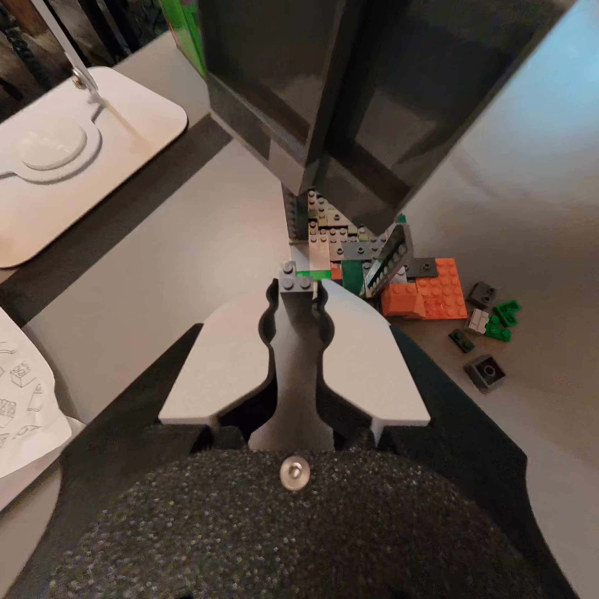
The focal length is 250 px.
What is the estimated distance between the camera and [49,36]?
1556 mm

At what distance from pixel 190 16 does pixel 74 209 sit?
20.8 centimetres

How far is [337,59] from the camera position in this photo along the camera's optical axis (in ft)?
0.174

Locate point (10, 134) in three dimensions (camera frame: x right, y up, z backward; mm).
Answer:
(-296, 169, -257)

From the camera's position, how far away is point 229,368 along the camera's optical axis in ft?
0.248

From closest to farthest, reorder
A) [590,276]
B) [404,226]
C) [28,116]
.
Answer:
[404,226] < [590,276] < [28,116]

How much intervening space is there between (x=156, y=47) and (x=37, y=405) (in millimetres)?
405

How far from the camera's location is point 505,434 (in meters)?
0.157

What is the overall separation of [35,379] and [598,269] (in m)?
0.421

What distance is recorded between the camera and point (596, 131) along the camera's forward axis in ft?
0.784

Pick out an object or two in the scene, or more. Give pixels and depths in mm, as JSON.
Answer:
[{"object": "grey brick column", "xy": [296, 299], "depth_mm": 130}, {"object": "orange plate", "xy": [437, 291], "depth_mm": 185}]

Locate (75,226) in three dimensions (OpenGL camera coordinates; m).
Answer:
(-0.199, 0.065, -0.224)

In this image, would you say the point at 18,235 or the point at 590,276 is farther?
the point at 18,235

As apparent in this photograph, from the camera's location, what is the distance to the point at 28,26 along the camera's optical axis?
1505mm

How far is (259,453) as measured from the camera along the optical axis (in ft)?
0.171

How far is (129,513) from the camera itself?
4.3 cm

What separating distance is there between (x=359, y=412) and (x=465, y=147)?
28.4 cm

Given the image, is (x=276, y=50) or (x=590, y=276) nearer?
(x=276, y=50)
